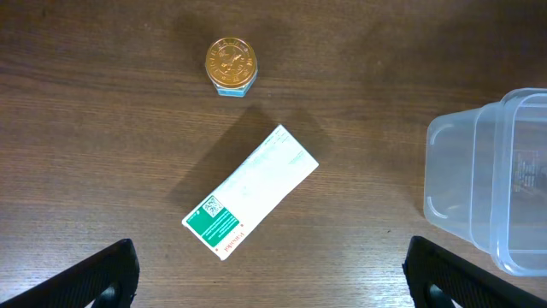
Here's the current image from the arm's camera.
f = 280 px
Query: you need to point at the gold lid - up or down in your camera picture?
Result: up
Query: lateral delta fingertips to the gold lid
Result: 3.4 cm left
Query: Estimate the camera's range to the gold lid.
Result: 21.7 cm
